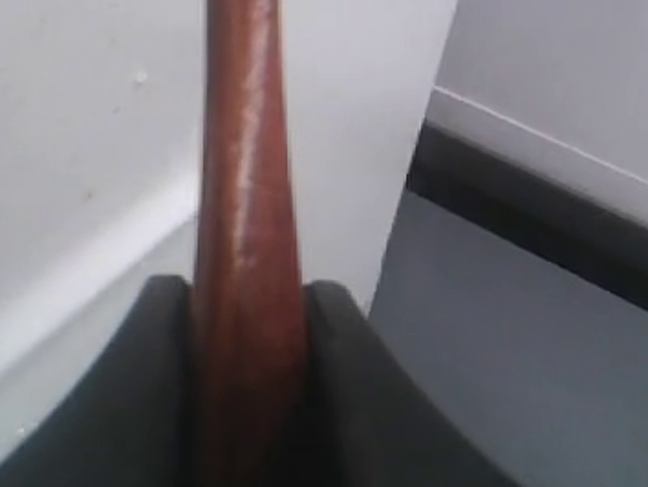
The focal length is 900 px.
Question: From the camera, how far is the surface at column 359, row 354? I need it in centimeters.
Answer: Roughly 9.8 cm.

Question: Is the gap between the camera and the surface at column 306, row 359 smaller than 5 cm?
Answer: No

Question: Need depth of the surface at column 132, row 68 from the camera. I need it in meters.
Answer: It's 0.282 m away.

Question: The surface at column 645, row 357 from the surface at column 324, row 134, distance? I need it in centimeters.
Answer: I'd say 75.9 cm.

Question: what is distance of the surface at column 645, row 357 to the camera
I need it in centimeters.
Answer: Depth: 110.6 cm.

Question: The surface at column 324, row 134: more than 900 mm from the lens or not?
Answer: No

